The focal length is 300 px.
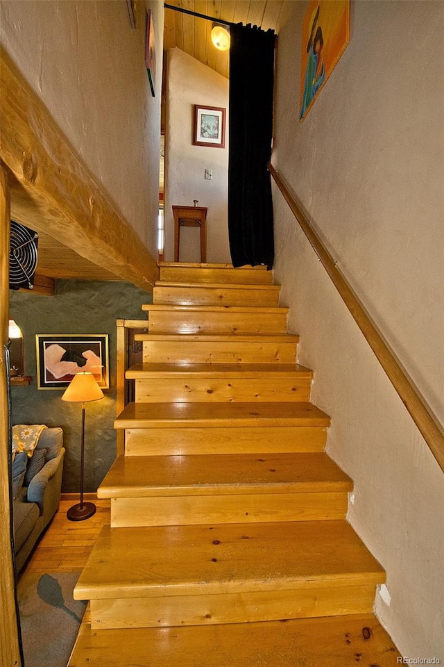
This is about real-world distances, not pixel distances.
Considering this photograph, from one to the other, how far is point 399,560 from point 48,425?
3702 mm

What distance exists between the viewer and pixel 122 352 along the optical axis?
109 inches

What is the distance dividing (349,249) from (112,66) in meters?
1.24

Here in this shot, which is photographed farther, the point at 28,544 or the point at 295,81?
the point at 28,544

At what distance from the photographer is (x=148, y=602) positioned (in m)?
0.94

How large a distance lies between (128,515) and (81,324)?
9.29ft

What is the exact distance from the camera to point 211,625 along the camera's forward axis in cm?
96

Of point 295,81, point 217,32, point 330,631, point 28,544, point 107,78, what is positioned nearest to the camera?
point 330,631

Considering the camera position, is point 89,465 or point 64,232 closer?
point 64,232

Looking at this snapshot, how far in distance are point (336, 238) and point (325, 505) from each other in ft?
3.81

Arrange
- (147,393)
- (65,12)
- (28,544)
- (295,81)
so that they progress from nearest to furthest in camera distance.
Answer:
1. (65,12)
2. (147,393)
3. (295,81)
4. (28,544)

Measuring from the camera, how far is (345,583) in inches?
38.7

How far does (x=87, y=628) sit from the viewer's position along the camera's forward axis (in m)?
0.94

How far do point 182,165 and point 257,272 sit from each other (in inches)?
100

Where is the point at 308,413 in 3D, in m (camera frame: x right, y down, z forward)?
(0.42, 0.39, 1.45)

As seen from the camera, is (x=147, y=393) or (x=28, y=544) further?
(x=28, y=544)

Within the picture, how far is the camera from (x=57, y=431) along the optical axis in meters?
3.41

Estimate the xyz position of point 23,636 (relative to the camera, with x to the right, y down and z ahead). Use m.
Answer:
(-1.35, 2.06, 2.05)

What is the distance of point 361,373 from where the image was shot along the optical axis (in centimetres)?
115

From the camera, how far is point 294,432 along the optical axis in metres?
1.42

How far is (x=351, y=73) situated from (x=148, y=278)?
1547 mm

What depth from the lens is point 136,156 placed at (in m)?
1.83

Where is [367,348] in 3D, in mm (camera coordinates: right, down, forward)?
(544, 56, 1122)
